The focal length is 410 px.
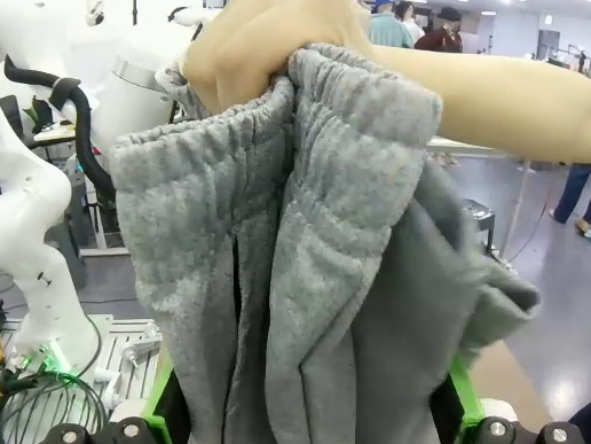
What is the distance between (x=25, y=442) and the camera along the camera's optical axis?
1.864 ft

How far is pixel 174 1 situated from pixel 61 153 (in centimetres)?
163.4

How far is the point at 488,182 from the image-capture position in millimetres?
3683

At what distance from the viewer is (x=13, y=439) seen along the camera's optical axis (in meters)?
0.564

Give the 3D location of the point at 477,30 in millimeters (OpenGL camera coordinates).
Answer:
(2536, 2747, -5077)

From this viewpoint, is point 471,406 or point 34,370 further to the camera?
point 34,370

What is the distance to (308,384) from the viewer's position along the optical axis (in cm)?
9.6

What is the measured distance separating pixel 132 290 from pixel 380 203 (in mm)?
2334

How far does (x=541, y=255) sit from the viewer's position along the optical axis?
8.308 feet

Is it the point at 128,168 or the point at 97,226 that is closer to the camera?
the point at 128,168

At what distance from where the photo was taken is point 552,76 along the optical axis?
272 mm

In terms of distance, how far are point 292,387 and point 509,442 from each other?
2.13 inches

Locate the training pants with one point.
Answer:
(293, 295)

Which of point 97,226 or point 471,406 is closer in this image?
point 471,406

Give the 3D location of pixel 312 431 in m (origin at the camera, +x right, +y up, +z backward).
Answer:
(0.004, -0.055, -0.100)

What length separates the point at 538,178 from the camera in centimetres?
387.0

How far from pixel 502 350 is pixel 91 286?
2.227 metres

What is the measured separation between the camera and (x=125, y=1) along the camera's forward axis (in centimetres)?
209.2
